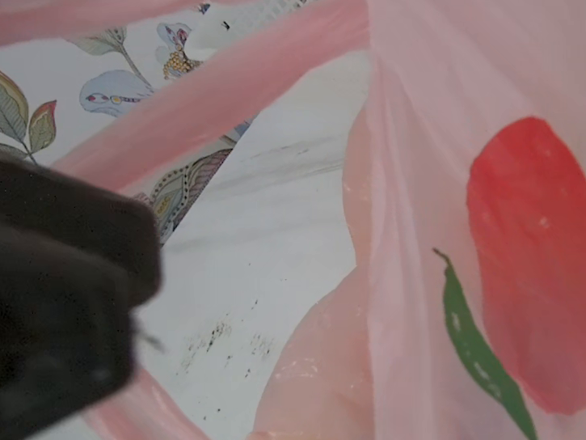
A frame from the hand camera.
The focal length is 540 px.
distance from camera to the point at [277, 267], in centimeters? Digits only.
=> 48.5
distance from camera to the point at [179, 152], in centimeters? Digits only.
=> 13.7
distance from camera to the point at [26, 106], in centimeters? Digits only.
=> 63.5
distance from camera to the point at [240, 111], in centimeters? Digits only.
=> 14.3
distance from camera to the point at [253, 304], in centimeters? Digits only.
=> 48.0
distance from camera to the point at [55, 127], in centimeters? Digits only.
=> 64.9
